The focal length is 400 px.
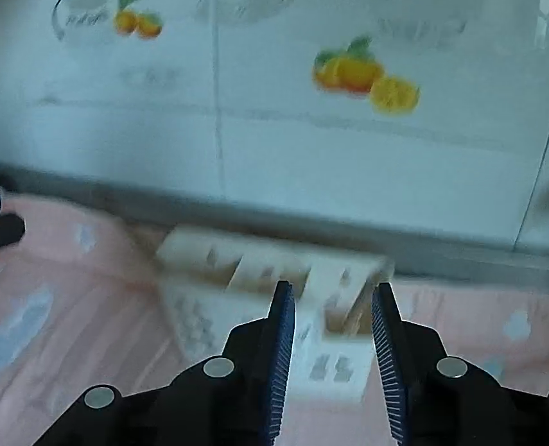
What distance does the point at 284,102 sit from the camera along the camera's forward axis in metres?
0.367

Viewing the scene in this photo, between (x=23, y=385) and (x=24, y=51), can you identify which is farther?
(x=24, y=51)

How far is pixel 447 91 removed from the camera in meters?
0.311

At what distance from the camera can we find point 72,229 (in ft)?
1.694

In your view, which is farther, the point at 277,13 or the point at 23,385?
the point at 23,385

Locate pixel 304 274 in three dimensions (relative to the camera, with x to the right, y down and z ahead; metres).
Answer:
(0.025, 0.046, 0.344)

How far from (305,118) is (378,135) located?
72 millimetres

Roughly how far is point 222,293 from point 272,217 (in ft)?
0.501

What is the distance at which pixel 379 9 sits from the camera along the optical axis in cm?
29.1

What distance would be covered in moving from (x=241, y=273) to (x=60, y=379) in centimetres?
25.2

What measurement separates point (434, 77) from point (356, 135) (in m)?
0.093

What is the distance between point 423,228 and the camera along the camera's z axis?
39.5 cm

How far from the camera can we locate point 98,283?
498 mm

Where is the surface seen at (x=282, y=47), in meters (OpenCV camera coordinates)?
(0.004, -0.161, 0.338)

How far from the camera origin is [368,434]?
327 millimetres

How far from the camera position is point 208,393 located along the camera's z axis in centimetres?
7.5

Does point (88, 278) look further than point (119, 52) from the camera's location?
Yes
